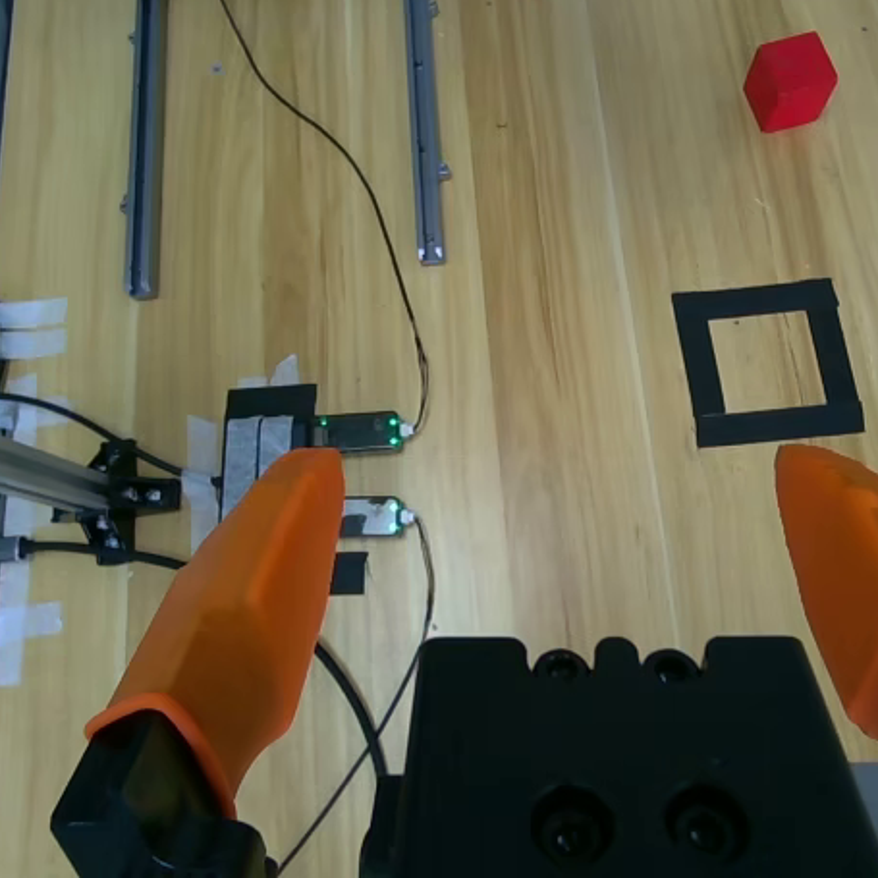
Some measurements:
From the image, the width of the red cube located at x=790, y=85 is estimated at 0.058 m.
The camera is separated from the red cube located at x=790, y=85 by 0.472 m.
